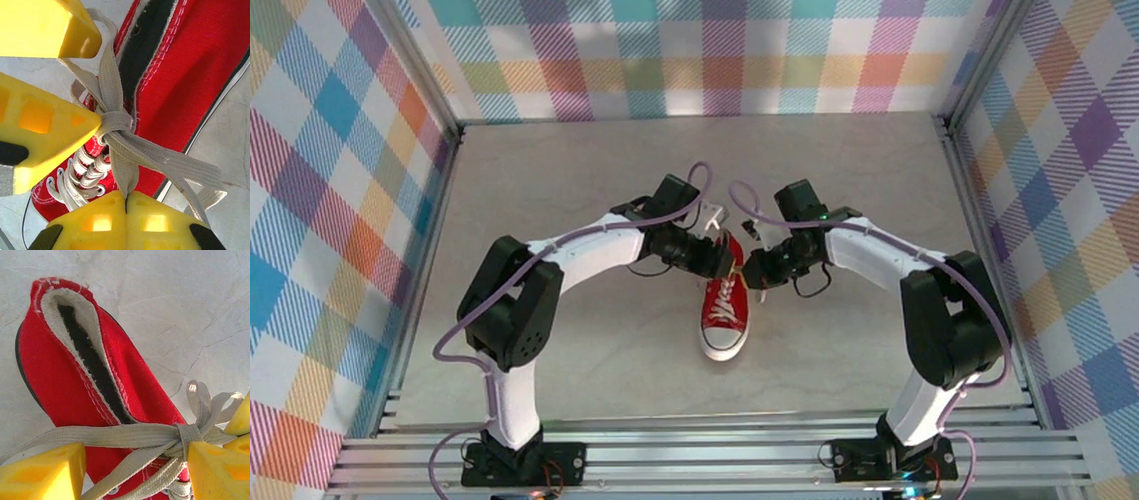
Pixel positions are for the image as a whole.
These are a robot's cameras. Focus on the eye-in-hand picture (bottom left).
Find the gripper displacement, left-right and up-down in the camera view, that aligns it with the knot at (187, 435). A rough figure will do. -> 2 centimeters to the right / 1 centimeter up
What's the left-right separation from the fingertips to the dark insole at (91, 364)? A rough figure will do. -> 2 centimeters to the left
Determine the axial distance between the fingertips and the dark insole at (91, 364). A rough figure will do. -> 1 centimeter
